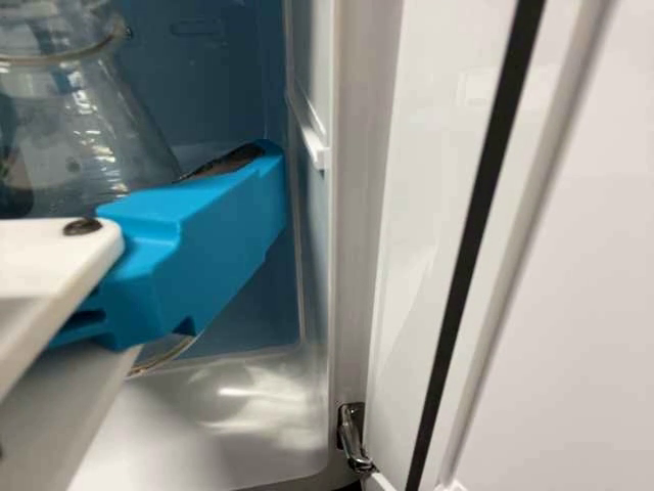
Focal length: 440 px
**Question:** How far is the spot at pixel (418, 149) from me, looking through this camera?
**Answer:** It's 10.7 cm away.

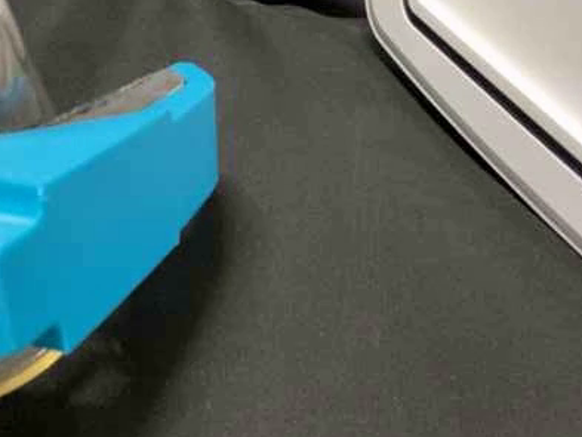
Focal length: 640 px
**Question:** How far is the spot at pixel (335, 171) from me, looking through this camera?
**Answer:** It's 24.4 cm away.

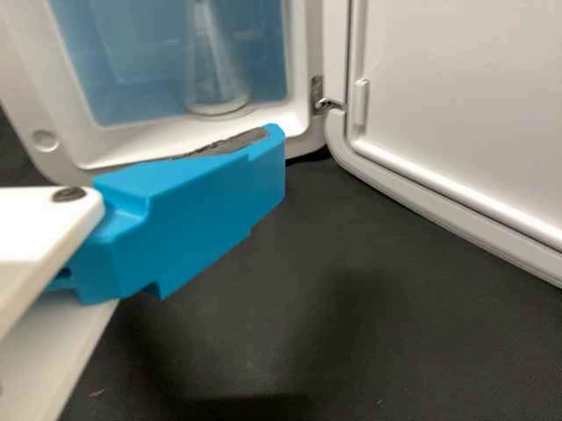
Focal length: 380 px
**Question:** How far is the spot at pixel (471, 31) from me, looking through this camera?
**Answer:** It's 20.9 cm away.

